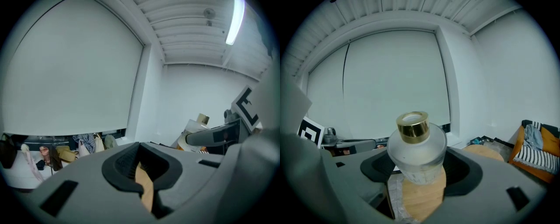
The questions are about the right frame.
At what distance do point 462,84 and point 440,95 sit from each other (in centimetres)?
39.4

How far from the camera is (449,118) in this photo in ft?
3.770

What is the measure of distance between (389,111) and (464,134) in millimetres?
1270

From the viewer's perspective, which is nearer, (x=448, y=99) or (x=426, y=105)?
(x=426, y=105)

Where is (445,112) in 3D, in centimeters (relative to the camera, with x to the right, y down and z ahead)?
(45.8, -0.6, 111.2)

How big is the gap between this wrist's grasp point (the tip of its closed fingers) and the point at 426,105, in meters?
0.926

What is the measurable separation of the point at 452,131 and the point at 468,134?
0.299 m

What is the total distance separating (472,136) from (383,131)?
63.33 inches

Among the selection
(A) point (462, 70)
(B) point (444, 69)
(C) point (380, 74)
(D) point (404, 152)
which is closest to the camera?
(D) point (404, 152)

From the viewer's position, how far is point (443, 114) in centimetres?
110.2

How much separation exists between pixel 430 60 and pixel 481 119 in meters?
1.505

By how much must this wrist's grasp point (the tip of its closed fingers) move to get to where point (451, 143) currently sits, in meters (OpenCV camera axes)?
(0.540, 0.462, 0.866)

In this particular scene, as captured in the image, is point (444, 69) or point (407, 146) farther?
point (444, 69)

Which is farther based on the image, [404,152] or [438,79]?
[438,79]

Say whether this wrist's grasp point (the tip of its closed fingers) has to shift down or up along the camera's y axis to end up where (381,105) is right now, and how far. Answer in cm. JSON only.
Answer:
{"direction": "up", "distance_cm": 15.0}

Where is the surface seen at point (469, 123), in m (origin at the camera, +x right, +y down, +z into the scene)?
(0.881, 0.187, 1.005)

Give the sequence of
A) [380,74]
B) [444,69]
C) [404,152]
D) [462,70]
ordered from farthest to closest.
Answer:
1. [444,69]
2. [462,70]
3. [380,74]
4. [404,152]

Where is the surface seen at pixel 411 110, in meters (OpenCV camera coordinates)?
(-0.117, -0.031, 0.963)

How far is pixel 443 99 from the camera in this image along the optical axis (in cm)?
107.5

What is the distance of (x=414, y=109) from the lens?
97.4 centimetres

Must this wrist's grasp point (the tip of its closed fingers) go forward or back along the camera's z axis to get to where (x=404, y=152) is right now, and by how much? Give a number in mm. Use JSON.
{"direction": "back", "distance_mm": 38}

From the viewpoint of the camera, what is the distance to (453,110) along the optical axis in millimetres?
1053

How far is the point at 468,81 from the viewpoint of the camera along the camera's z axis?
91.6 cm

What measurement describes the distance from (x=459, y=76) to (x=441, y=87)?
0.337 metres

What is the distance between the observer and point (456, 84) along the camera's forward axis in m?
0.875

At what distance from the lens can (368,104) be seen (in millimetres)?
795

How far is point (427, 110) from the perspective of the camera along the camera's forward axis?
1025 mm
